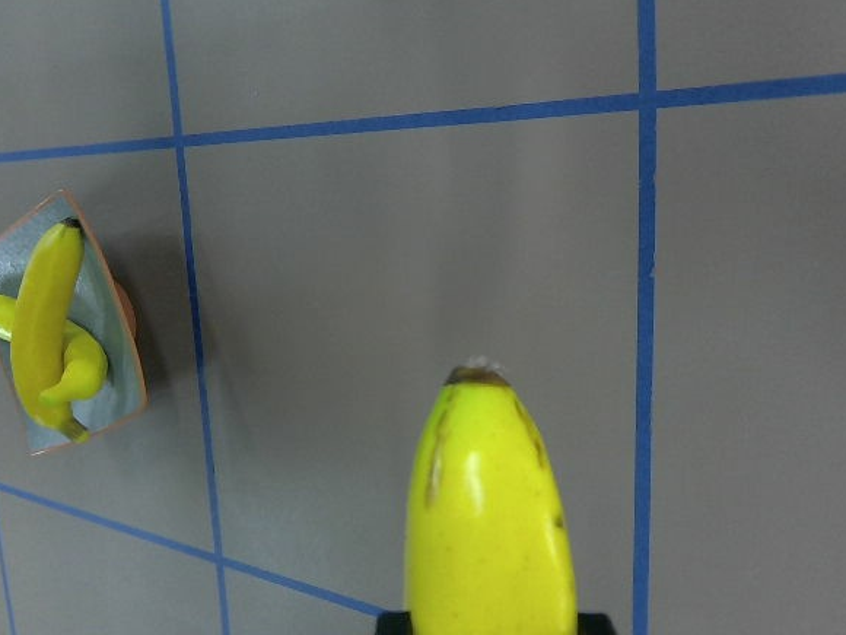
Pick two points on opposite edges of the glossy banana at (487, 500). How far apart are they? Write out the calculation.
Real size: about 3.4 cm
Edges: (409, 500), (560, 500)
Apparent size = 560 - 409 = 151 px
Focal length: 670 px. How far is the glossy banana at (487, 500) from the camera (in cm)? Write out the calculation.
Distance from the camera = focal length * real size / apparent size = 670 * 3.4 / 151 = 15.1 cm
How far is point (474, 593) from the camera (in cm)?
13.8
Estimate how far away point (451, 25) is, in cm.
45.0
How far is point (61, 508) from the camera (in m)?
0.774
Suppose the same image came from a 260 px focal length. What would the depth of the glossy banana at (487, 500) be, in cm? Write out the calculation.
Distance from the camera = focal length * real size / apparent size = 260 * 3.4 / 151 = 5.9 cm
